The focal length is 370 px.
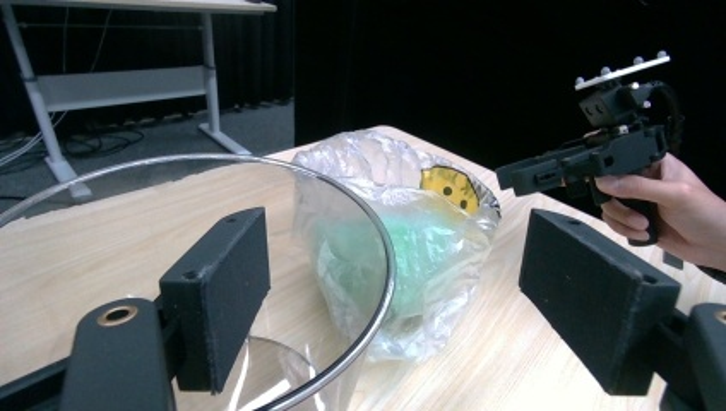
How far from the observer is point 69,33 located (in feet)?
5.615

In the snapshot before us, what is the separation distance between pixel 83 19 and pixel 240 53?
0.872m

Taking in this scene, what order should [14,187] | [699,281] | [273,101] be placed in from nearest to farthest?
1. [699,281]
2. [14,187]
3. [273,101]

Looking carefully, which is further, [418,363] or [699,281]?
[699,281]

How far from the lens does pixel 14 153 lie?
1712 millimetres

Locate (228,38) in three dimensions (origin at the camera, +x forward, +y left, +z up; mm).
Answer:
(2318, 844, 1049)

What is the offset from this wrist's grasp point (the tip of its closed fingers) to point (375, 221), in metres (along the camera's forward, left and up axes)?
(0.069, 0.003, 0.000)

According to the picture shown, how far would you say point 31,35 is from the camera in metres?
1.637

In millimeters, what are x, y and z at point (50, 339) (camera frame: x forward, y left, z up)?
(153, 130, -56)

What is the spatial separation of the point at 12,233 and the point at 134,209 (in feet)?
0.157

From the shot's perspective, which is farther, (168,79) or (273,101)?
(273,101)

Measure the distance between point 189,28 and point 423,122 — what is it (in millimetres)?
1490

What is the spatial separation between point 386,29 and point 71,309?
154.1 cm

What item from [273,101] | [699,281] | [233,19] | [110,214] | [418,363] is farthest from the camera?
[273,101]

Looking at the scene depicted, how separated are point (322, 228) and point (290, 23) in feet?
8.827

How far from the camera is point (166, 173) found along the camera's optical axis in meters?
0.195

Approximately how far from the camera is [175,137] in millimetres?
2130

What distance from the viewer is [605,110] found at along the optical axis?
342 millimetres

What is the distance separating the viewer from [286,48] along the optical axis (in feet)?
8.614

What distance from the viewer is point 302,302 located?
0.222m

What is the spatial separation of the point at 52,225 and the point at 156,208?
0.144 ft

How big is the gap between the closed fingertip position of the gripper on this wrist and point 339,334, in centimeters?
11.1

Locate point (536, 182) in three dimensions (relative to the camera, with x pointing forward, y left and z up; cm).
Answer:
(33.0, -15.5, 2.1)

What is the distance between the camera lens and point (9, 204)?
4.723 ft

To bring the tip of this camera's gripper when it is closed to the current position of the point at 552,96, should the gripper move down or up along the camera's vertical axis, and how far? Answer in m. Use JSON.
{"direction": "up", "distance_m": 0.315}

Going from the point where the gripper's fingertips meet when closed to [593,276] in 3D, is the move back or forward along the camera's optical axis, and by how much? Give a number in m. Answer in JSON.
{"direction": "back", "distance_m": 0.036}
